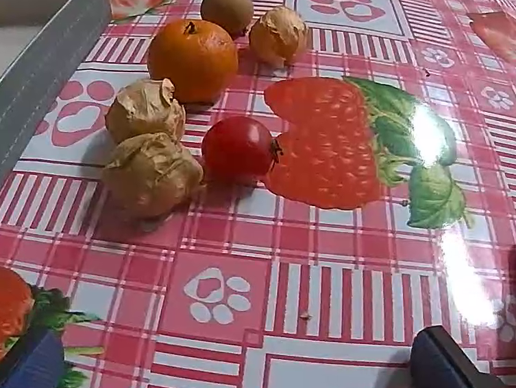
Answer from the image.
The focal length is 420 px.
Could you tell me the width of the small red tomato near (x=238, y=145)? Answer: 25 mm
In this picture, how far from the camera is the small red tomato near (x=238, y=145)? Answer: 136 mm
